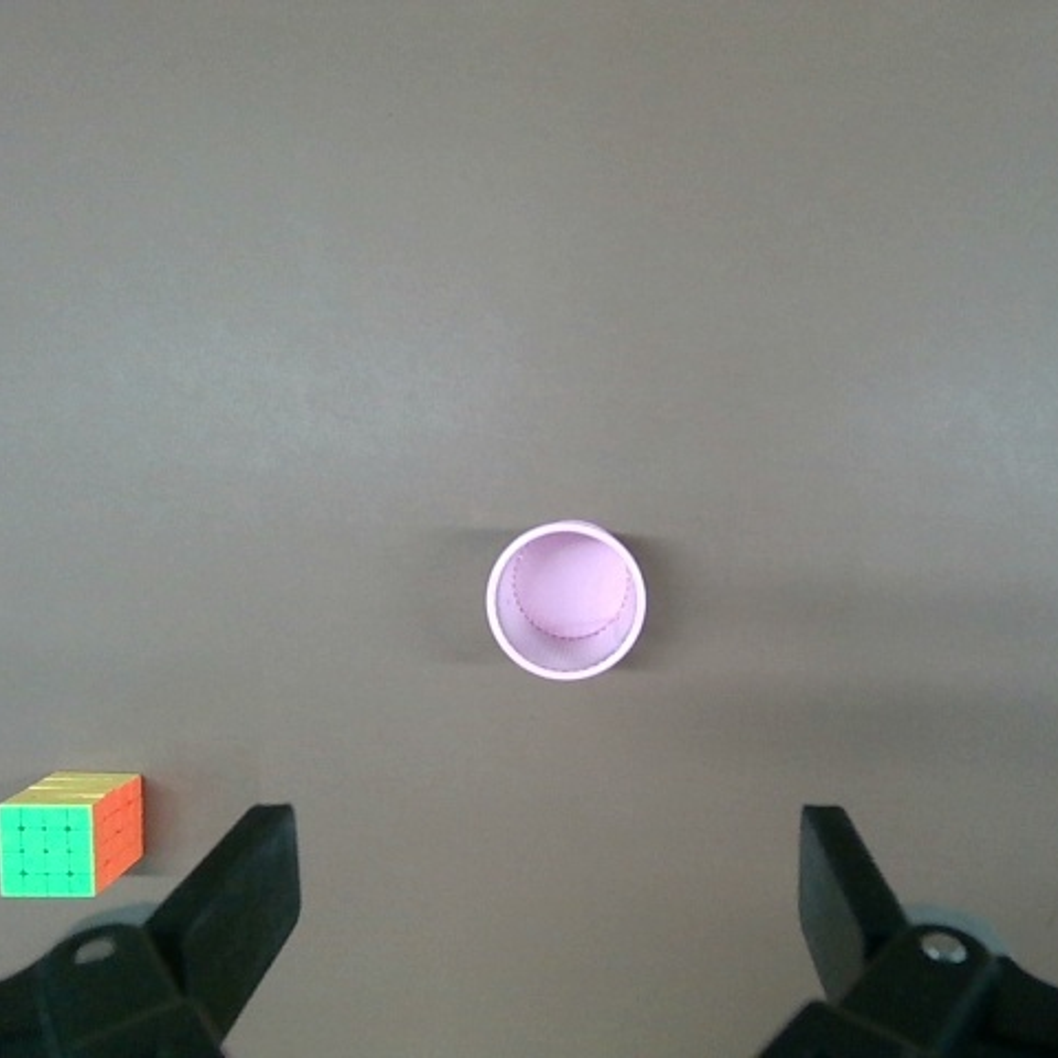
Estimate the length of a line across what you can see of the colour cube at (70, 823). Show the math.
True size ≈ 8.1 cm
Edge pixels: (70, 772), (70, 895)
Size in pixels = 895 - 772 = 123 px
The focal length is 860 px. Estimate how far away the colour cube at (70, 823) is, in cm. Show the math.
Distance = focal length * true size / size in pixels = 860 * 8.1 / 123 = 56.6 cm
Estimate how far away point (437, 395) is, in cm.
57.1
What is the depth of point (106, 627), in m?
0.580
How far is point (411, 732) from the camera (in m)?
0.588
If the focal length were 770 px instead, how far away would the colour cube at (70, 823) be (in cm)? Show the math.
Distance = focal length * true size / size in pixels = 770 * 8.1 / 123 = 50.7 cm
